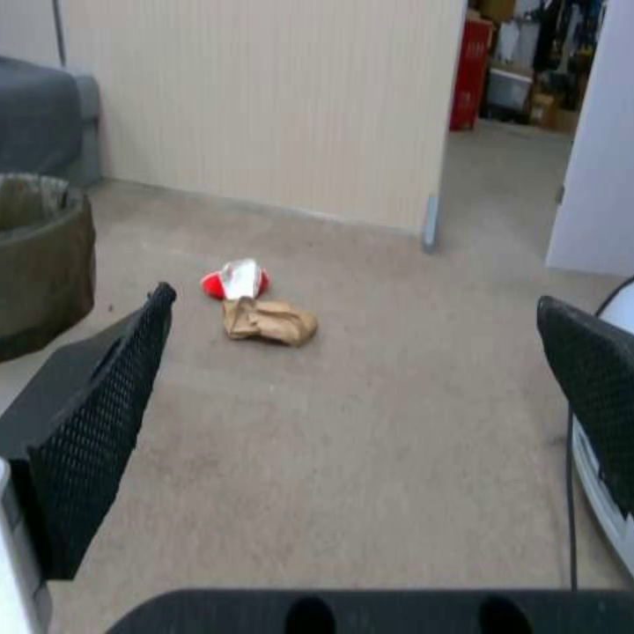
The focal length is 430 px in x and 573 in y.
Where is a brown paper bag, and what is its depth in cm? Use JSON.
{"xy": [248, 318], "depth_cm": 89.9}
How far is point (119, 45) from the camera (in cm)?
146.1
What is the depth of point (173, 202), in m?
1.507
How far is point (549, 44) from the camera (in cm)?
506.2
